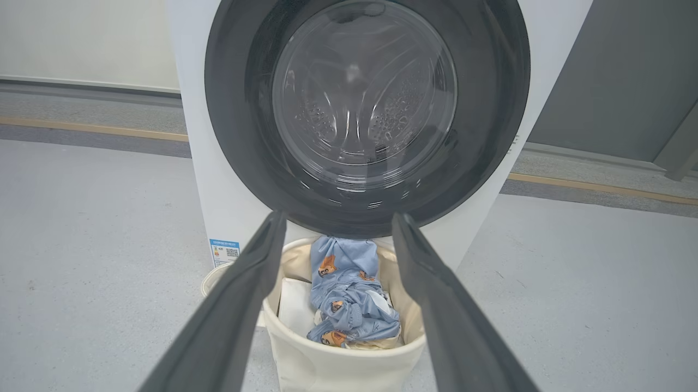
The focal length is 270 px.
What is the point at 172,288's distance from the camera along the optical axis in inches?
26.09

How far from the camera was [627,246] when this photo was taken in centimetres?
101.9

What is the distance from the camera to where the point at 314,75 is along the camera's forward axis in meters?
0.430

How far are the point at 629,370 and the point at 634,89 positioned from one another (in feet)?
4.455

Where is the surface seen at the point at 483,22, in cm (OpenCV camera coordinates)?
(17.9, -22.1, 34.1)

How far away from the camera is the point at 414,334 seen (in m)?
0.461

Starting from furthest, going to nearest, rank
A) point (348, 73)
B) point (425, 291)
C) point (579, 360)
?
1. point (579, 360)
2. point (348, 73)
3. point (425, 291)

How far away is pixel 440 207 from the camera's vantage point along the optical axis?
19.68 inches

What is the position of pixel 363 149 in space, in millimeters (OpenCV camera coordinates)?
(31, -76, 505)

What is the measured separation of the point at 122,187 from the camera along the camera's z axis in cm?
98.3

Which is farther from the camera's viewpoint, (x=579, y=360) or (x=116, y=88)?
(x=116, y=88)

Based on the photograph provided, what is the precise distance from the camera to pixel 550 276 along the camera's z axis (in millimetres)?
846

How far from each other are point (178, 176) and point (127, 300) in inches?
23.18

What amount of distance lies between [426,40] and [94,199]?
116.9 cm

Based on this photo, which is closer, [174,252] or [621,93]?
[174,252]

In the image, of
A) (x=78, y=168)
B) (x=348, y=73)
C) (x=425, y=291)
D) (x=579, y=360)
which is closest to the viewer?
(x=425, y=291)

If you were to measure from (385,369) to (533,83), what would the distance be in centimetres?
51.0

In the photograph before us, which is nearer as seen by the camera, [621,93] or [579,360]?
[579,360]

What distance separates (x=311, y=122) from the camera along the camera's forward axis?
0.479m

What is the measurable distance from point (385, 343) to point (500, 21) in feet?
1.703

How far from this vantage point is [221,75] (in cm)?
39.2

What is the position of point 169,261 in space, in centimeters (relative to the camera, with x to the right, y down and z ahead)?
(-49.7, 20.0, 73.3)

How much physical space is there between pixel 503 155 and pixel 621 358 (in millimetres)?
684
